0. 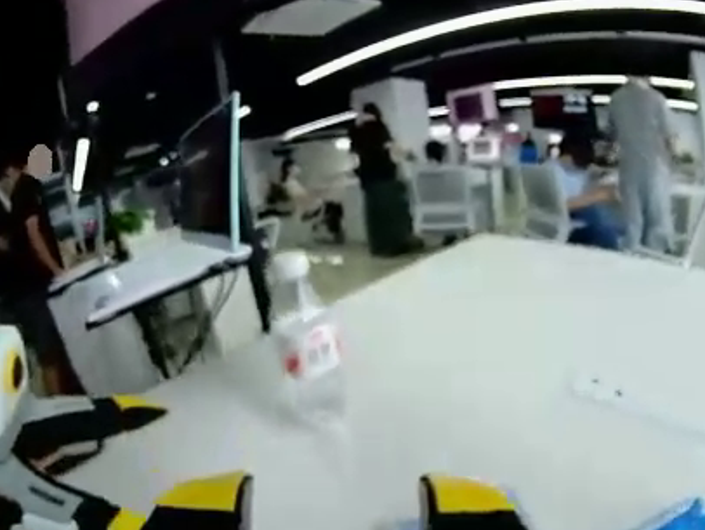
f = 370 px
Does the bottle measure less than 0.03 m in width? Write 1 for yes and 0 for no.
0

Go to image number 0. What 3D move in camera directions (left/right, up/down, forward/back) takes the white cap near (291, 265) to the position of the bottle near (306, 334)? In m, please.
right: 0.013 m / down: 0.062 m / forward: 0.011 m

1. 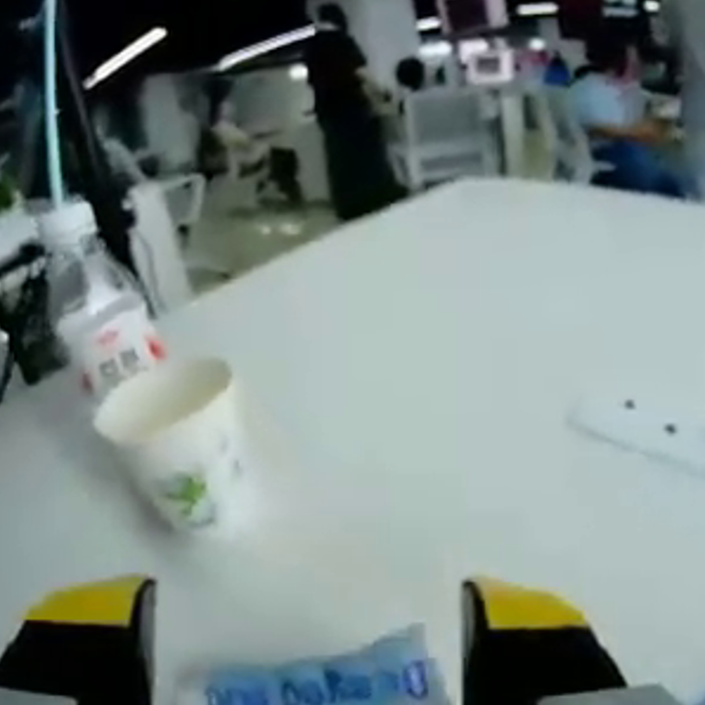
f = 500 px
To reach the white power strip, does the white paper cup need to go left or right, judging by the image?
right

